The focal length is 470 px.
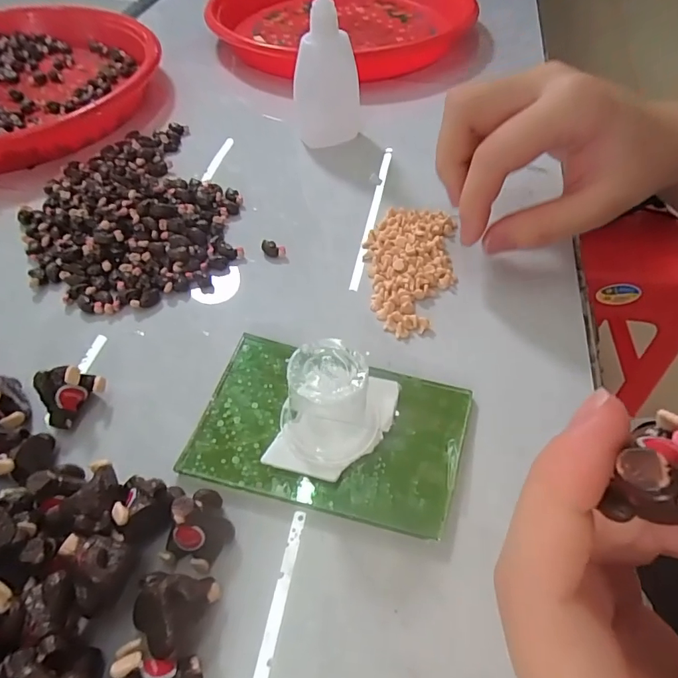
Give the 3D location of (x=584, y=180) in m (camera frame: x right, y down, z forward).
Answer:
(0.113, -0.073, 0.214)

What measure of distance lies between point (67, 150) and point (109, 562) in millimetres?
285

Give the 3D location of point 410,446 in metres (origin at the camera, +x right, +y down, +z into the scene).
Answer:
(0.028, 0.042, 0.182)

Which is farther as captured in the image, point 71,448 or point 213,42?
point 213,42

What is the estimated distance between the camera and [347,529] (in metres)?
0.17

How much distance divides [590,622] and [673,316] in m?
0.75

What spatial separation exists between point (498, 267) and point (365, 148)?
146 millimetres

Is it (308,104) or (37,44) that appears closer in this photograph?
(308,104)

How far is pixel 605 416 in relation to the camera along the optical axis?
3.52 inches

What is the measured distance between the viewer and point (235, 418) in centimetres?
19.0

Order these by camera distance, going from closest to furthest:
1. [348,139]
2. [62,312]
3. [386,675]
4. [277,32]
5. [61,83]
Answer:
1. [386,675]
2. [62,312]
3. [348,139]
4. [61,83]
5. [277,32]

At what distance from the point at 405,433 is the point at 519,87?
159mm

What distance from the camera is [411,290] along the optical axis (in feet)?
0.77

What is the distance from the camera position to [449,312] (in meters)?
0.23

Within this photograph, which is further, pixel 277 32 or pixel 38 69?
pixel 277 32

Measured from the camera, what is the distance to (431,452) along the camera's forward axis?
181 mm

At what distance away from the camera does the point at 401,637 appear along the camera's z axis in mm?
147

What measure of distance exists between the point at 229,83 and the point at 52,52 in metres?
0.16

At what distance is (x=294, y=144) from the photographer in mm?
314

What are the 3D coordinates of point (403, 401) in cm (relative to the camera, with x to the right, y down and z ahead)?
(2.7, 2.6, 19.3)

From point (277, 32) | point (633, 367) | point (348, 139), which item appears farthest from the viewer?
point (633, 367)

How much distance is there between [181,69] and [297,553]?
40.0 centimetres

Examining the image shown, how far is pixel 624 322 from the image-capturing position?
70.4cm
